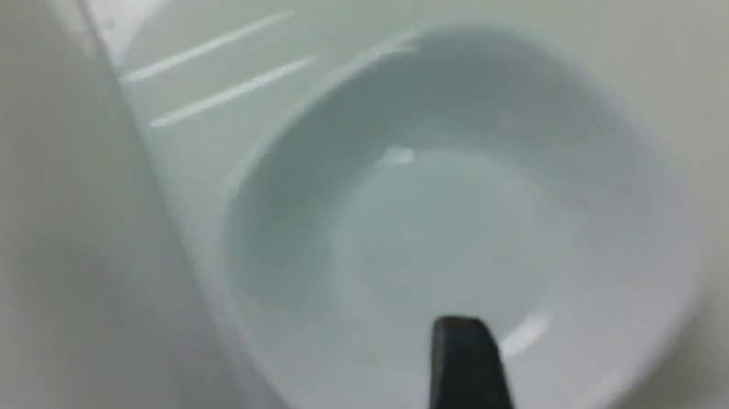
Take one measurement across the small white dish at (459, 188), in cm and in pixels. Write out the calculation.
Physical span ≈ 14.9 cm
Edges: (291, 408), (618, 107)
Span in the image = sqrt((618 - 291)^2 + (408 - 107)^2) = 444 px
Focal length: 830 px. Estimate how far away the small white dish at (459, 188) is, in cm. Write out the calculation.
Distance from the camera = focal length * physical span / span in the image = 830 * 14.9 / 444 = 27.9 cm
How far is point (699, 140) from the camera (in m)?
0.284
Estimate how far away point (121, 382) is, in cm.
16.9
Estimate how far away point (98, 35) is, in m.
0.285
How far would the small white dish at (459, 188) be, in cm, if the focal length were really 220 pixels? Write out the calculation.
Distance from the camera = focal length * physical span / span in the image = 220 * 14.9 / 444 = 7.4 cm
